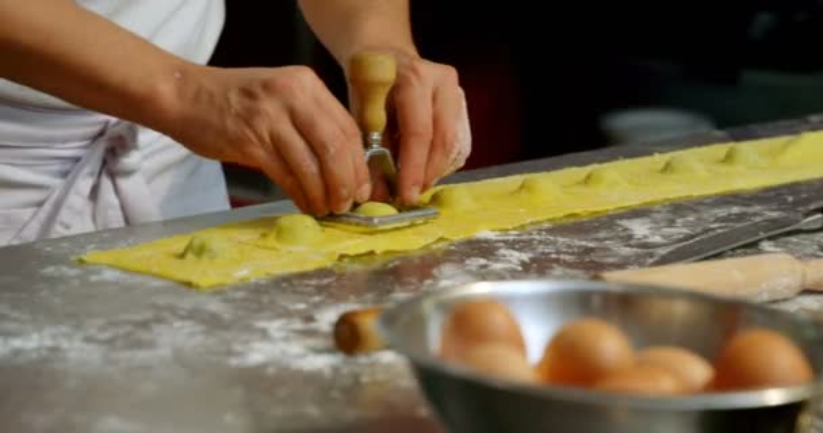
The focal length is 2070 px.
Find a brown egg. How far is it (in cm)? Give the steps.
Pixel: (761, 361)
Edges: (715, 363), (807, 360)
Size in the image = √((807 − 715)² + (363 − 360)²) = 92 px
Physical size ≈ 5.0 cm
Distance from the camera = focal length × physical size ÷ size in the image = 2070 × 5.0 ÷ 92 = 112.5 cm
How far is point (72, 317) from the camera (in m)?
1.44
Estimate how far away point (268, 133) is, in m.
1.62
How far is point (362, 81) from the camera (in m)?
1.65
